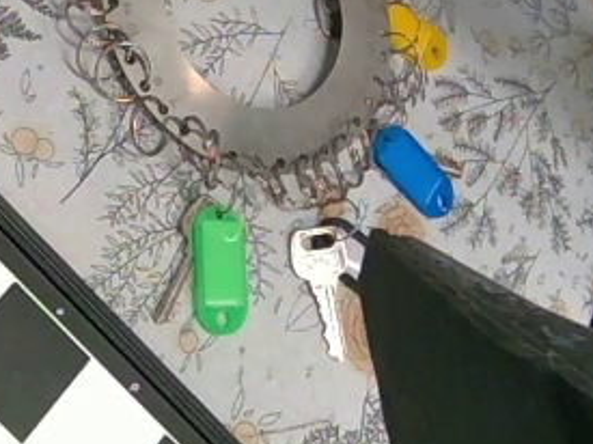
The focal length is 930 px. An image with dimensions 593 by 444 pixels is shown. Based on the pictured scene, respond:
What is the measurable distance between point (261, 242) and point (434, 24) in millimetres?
151

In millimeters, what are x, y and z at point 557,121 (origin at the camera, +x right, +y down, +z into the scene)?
(127, -51, 488)

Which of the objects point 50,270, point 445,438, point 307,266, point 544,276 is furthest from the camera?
point 544,276

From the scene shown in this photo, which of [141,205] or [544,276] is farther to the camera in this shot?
[544,276]

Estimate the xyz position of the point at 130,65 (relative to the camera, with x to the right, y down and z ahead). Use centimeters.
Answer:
(-6.3, -5.9, 34.5)

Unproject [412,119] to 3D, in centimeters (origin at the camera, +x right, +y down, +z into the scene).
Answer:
(5.0, -4.7, 42.9)

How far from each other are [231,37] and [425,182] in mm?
107

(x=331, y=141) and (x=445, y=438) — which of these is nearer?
(x=445, y=438)

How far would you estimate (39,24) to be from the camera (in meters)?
0.325

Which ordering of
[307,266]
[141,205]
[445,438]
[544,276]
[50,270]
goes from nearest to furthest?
[445,438] < [50,270] < [141,205] < [307,266] < [544,276]

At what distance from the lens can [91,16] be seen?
339 mm

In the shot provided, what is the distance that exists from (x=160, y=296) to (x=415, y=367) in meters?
0.216

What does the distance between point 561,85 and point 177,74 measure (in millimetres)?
226

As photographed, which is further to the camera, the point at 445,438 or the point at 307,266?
the point at 307,266

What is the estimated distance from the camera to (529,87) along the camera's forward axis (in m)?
0.481

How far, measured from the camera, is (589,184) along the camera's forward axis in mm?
493

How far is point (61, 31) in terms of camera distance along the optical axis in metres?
0.330

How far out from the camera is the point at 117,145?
1.106ft

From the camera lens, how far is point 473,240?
437 millimetres

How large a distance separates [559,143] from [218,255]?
0.709 feet

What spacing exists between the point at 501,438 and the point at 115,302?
0.779 feet

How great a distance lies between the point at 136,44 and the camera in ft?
1.142

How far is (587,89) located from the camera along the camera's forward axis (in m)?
0.507
